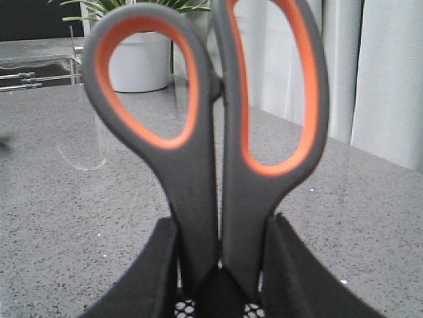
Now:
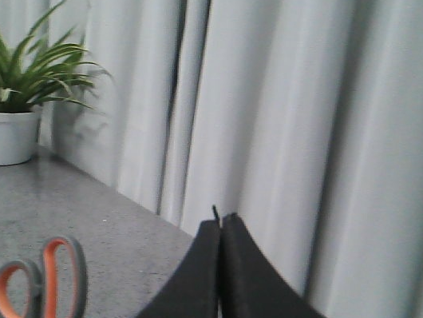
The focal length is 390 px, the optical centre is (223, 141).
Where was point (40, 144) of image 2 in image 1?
[174, 74]
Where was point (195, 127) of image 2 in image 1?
out of view
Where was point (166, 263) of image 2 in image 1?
[341, 181]
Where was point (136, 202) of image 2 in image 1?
[286, 119]
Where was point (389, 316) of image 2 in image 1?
out of view
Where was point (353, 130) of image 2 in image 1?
out of view
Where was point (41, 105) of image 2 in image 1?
hidden
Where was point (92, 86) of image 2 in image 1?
out of view
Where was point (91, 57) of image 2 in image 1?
out of view
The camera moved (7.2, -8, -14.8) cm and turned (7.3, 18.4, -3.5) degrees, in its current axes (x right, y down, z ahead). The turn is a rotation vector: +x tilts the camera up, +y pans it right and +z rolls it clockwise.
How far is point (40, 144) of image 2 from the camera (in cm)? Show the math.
Match in image 1: (174, 74)
Lens distortion: small
With the camera's turn undone = (174, 74) rotated by (-7.3, -18.4, 3.5) degrees = (41, 114)
Disparity in y = 114 - 144 = -30 px
Pixels from centre = 114 - 141 = -27 px
Depth = (focal length · move down - pixels from centre · move ahead) / disparity = (390 · (-8) - (-27) · (-14.8)) / (-30) = (-3120 - 399.6) / (-30) = -3519.6 / (-30) = 117.3 cm
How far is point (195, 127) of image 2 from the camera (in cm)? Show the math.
Match in image 1: out of view, so can't triangulate
Estimated depth ≈ 68.9 cm
